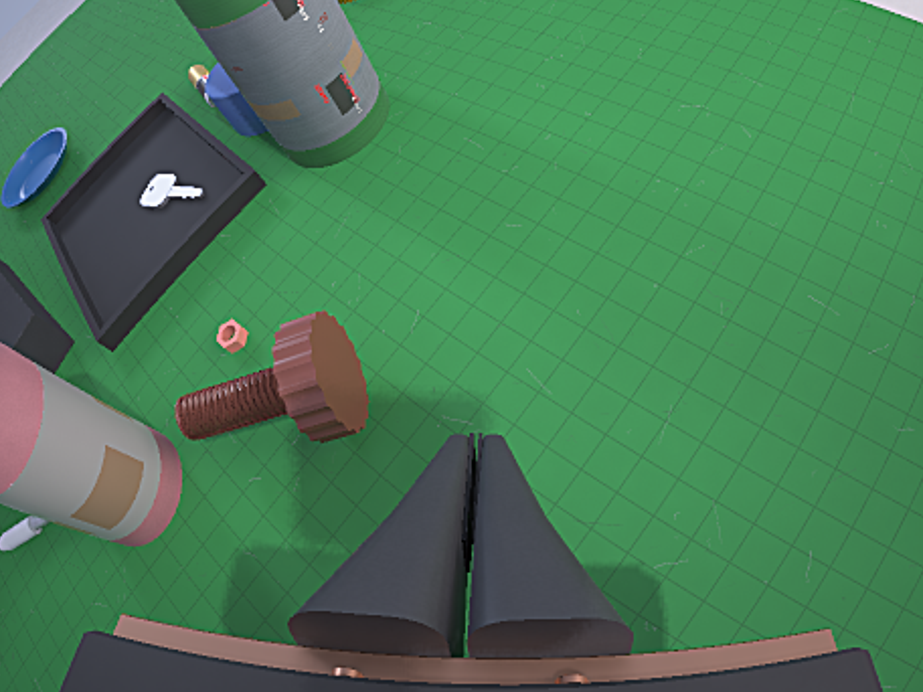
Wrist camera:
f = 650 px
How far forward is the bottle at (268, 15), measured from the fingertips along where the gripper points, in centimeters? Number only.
17.0
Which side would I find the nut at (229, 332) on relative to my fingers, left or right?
left
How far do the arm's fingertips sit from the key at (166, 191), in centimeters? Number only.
30.4
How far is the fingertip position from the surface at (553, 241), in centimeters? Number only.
14.2
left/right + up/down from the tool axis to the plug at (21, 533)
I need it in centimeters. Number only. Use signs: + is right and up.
[-24.7, -13.6]
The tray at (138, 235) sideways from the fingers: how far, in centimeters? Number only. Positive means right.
-21.7
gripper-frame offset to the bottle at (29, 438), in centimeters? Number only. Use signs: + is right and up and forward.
[-16.1, -3.4, 2.1]
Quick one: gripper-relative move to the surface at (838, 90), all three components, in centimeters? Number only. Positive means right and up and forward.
[16.4, 4.3, 18.1]
